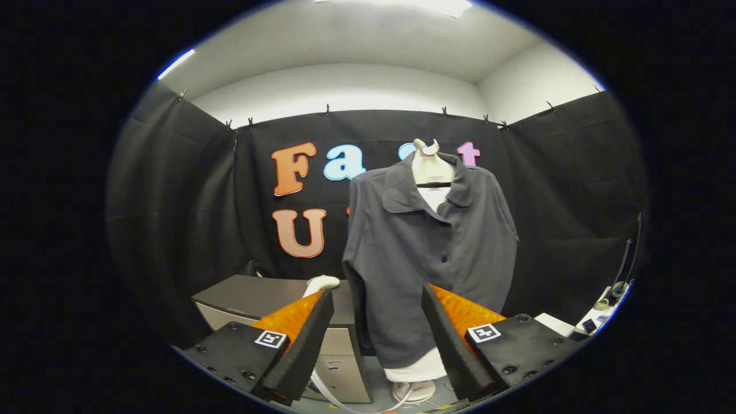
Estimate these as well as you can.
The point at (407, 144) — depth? Depth: 43.2 in.
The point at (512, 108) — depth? Depth: 45.0 in.
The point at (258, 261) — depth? Depth: 42.6 in.
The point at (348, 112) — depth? Depth: 43.1 in.
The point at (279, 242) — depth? Depth: 43.1 in.
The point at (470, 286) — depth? Depth: 16.3 in.
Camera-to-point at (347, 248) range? I'd estimate 16.3 in.
